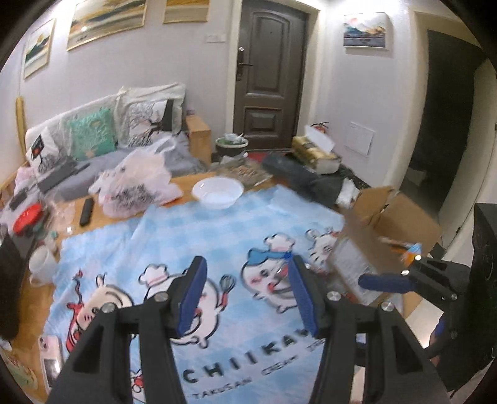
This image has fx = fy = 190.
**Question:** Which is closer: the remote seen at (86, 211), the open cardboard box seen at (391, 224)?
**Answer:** The open cardboard box

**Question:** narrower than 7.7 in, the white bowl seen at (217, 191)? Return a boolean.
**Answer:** True

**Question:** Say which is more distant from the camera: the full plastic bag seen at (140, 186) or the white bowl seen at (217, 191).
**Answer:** The white bowl

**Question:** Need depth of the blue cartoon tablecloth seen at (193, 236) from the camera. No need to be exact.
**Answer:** Roughly 43 cm

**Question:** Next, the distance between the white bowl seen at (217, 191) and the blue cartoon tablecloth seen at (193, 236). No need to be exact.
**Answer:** Roughly 18 cm

